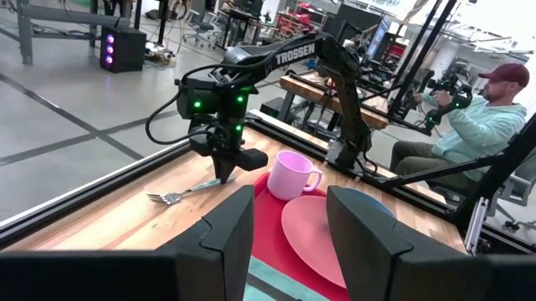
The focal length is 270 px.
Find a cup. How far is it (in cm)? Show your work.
Pixel: (293, 170)
Opposite edges: (287, 200), (303, 156)
Span in the image = √((303 - 287)² + (200 - 156)²) = 47 px
Actual span ≈ 10.7 cm
Depth = focal length · actual span / span in the image = 270 · 10.7 / 47 = 61.5 cm
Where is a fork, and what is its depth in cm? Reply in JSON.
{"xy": [168, 199], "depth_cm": 51.3}
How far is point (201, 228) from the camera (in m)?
0.070
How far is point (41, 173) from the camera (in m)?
1.561
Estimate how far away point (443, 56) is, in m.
3.609
